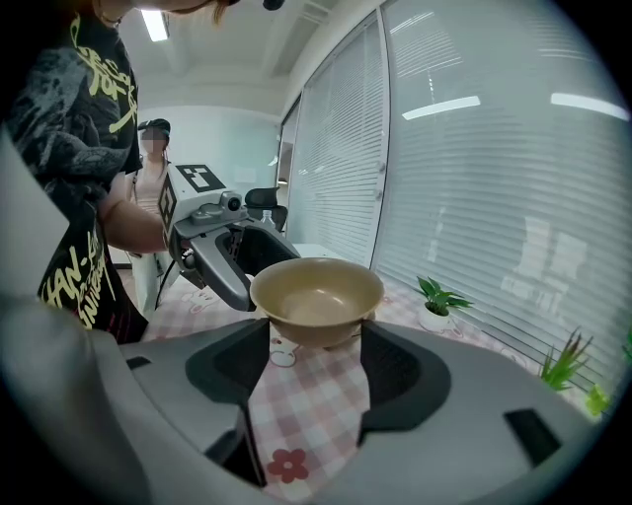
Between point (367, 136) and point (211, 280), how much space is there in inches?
27.84

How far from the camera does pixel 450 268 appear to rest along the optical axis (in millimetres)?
306

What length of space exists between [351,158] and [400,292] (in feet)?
1.966

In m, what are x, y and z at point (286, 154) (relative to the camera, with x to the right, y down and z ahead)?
(-0.420, -1.415, 1.943)

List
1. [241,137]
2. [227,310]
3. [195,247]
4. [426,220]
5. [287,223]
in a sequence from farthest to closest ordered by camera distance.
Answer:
1. [241,137]
2. [287,223]
3. [426,220]
4. [227,310]
5. [195,247]

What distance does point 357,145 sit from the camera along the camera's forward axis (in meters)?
0.567

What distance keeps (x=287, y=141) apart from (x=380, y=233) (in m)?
2.169

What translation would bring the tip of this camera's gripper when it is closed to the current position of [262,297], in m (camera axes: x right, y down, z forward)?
(-0.037, -0.014, 0.010)

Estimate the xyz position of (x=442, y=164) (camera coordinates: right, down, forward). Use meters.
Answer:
(0.342, -0.233, 0.294)

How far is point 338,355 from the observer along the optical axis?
0.187 metres

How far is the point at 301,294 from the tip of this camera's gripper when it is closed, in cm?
2.7

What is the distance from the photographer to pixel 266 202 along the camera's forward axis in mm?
1078

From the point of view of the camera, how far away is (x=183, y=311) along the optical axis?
0.707 feet

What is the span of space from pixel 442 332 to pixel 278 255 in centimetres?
34.3

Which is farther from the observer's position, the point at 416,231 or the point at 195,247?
the point at 416,231

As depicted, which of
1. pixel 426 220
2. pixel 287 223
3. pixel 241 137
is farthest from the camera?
pixel 241 137

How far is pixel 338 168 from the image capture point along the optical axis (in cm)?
70.7

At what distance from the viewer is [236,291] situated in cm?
11.1

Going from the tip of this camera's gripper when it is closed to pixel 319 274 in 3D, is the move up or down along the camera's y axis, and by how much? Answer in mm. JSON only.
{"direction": "up", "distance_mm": 31}

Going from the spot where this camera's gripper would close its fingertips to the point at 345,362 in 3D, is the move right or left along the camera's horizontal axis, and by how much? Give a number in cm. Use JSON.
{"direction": "right", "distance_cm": 4.8}

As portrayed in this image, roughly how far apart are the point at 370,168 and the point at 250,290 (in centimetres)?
60.4

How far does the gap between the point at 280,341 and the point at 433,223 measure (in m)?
0.455

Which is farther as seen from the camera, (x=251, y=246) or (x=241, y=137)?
(x=241, y=137)

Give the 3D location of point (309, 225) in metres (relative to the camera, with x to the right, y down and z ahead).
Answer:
(-0.041, -0.176, 1.019)

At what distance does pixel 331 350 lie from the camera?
0.642 feet

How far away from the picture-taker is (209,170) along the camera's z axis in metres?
0.172

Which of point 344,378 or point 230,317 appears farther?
point 230,317
